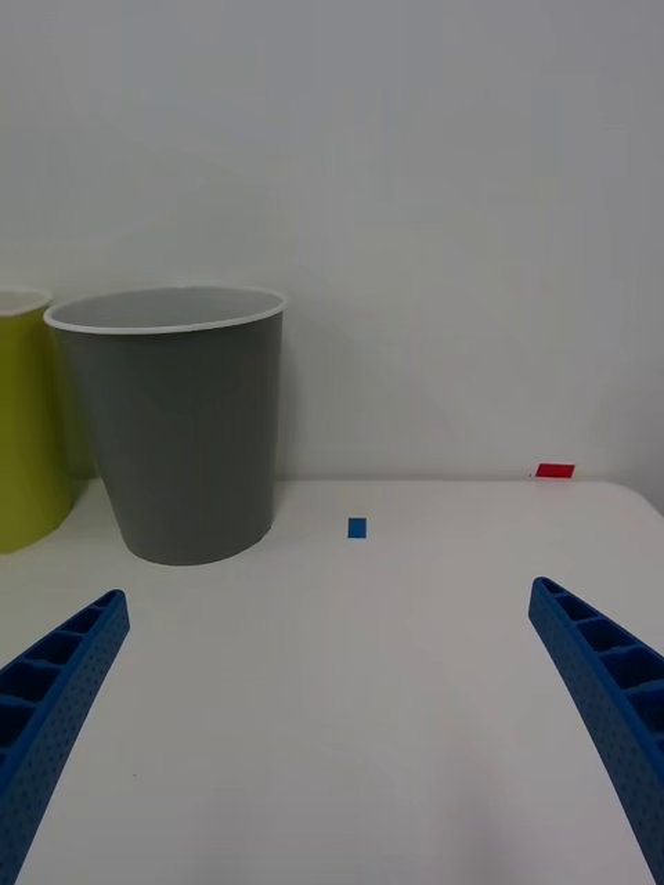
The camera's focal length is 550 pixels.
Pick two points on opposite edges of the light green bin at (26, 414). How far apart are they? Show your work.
Actual size ≈ 25.3 cm
Edges: (35, 291), (35, 539)
Apparent size = 539 - 291 = 248 px
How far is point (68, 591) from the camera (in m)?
0.478
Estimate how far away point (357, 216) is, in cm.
54.1
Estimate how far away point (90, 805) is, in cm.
31.1
